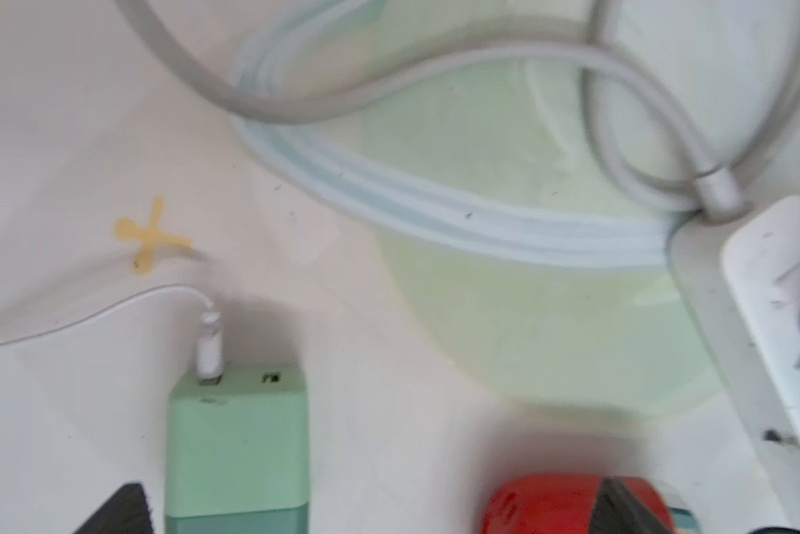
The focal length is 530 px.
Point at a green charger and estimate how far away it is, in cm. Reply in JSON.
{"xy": [236, 418], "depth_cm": 15.2}
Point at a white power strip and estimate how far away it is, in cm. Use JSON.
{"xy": [753, 270], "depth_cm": 17.9}
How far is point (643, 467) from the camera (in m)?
0.20
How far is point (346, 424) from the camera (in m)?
0.18
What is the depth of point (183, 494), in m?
0.15
